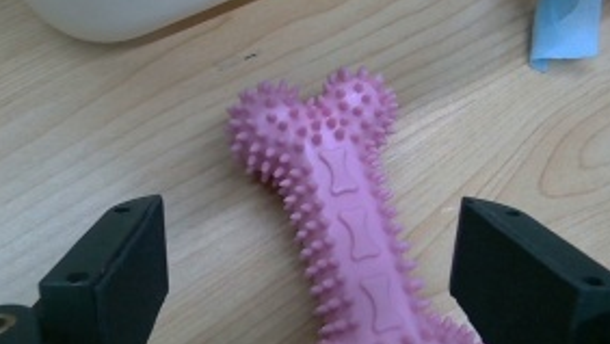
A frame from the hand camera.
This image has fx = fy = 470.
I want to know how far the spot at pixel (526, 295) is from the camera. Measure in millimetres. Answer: 80
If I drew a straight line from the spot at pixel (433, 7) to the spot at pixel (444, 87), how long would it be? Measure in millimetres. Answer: 40
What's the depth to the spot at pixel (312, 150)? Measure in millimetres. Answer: 150
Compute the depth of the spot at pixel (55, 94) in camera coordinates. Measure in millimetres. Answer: 174
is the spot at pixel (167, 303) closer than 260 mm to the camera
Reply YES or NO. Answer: YES
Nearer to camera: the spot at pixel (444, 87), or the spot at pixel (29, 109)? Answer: spot at pixel (29, 109)
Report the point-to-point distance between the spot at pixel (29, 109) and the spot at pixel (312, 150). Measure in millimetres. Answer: 109
